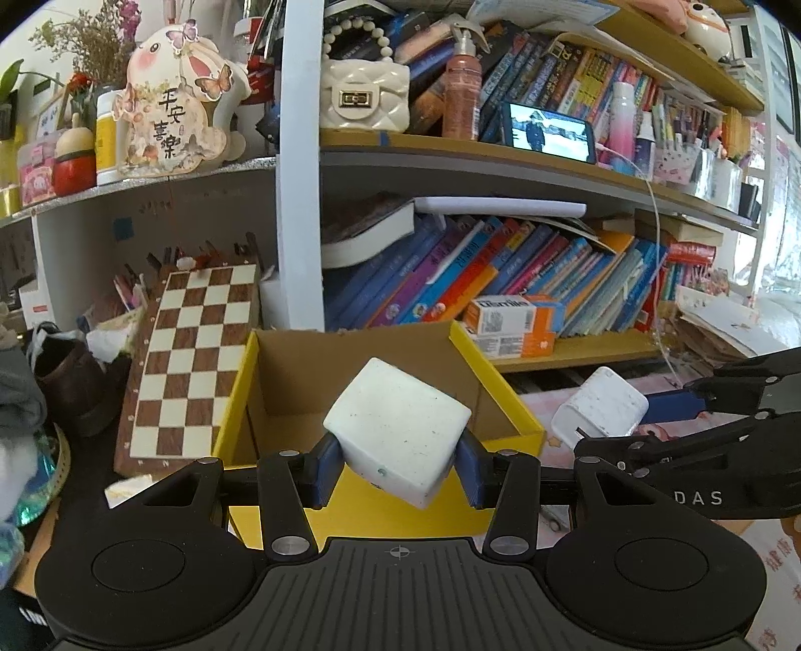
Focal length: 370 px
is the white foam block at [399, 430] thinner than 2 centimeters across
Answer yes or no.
no
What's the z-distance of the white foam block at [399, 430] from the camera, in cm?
13.8 centimeters
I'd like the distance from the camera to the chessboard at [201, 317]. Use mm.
393 millimeters
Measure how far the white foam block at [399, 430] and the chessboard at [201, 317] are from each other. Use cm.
35.2 centimeters
